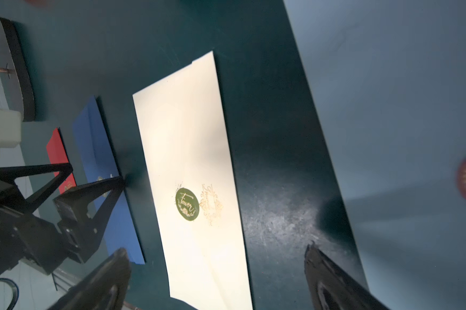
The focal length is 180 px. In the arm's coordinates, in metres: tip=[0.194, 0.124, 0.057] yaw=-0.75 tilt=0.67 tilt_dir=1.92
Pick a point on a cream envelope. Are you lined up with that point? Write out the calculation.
Cream envelope: at (179, 112)
Where the gripper would land, going straight down: (253, 219)
Offset right in the picture ~ -0.071 m
Offset up in the picture ~ 0.075 m
Picture right, in the arm's axes = (cos(yaw), sin(yaw)) = (cos(-0.75), sin(-0.75)) = (0.732, -0.682)
Picture up, in the arm's axes = (-sin(yaw), cos(yaw)) = (0.682, 0.732)
Move = offset right * picture right + offset up * picture up = -0.071 * (0.732, -0.682) + 0.075 * (0.682, 0.732) = (-0.001, 0.103) m
Goal = tip + move = (0.194, 0.124) + (-0.001, 0.103) = (0.193, 0.227) m
Length of the move = sqrt((-0.001)**2 + 0.103**2) = 0.103 m
Lined up (within 0.02 m)? 0.103 >= 0.02, so no
